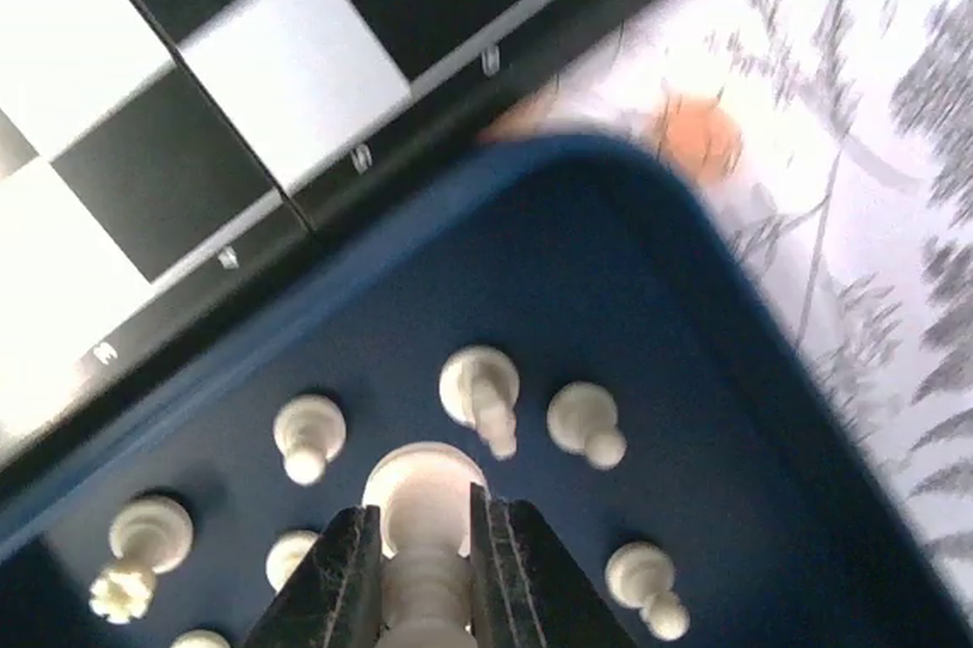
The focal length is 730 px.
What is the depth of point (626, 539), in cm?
17.9
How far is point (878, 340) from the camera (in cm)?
17.8
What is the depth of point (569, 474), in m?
0.17
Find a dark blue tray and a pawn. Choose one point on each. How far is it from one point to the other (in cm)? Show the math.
Dark blue tray: pixel (554, 260), depth: about 16.5 cm
Pawn: pixel (583, 430), depth: about 16.2 cm
Gap across the image: about 3.8 cm
Depth gap = 16.5 - 16.2 = 0.3 cm
Total distance = sqrt(gap across the image^2 + depth gap^2) = sqrt(3.8^2 + 0.3^2) = 3.8 cm
